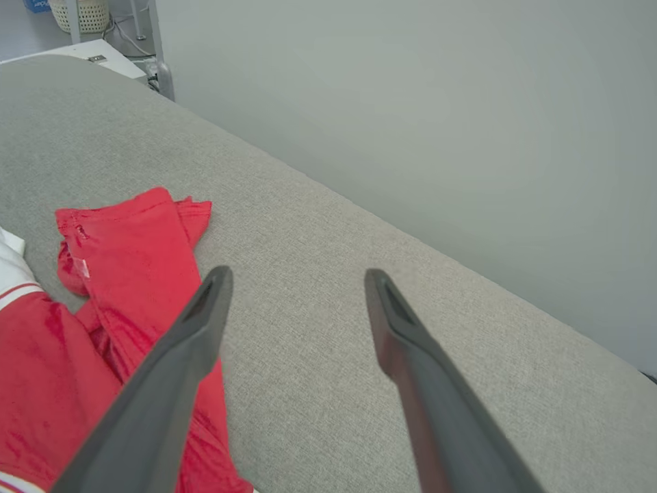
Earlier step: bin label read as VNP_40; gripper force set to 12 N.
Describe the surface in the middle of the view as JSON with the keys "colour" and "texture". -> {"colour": "grey", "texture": "fine, fabric-like"}
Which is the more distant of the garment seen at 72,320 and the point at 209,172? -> the point at 209,172
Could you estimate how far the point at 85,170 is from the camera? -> around 0.356 m
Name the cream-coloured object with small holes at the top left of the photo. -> A basket
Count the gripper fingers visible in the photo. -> Two
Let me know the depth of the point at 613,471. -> around 0.320 m
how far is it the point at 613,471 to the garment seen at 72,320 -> around 0.483 m
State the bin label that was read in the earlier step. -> The bin label was read as VNP_40.
